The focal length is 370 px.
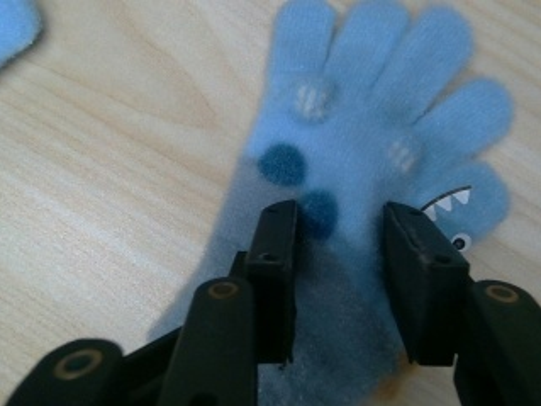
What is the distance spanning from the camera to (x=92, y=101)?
0.121 metres

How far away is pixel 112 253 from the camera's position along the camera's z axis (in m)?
0.117

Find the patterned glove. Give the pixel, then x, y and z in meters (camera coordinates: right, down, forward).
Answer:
(368, 145), at (0.028, -0.017, 0.104)

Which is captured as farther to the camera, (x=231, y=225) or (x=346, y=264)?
(x=231, y=225)

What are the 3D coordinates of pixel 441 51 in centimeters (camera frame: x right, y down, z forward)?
(5.0, -4.4, 10.2)

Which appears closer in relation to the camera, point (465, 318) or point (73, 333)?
point (465, 318)

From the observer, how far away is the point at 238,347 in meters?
0.054

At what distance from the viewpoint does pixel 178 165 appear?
0.117 metres

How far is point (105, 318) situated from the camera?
0.116 metres

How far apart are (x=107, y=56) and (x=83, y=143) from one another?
0.094 ft

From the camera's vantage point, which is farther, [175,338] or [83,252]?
[83,252]

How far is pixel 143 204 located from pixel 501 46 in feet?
0.397

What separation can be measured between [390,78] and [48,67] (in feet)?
0.353

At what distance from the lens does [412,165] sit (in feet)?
0.338

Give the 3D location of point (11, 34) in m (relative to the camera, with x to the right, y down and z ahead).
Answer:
(-0.078, -0.051, 0.119)

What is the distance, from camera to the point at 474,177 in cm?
10.3

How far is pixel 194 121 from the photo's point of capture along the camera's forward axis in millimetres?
117

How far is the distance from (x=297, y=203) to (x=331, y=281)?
21 mm
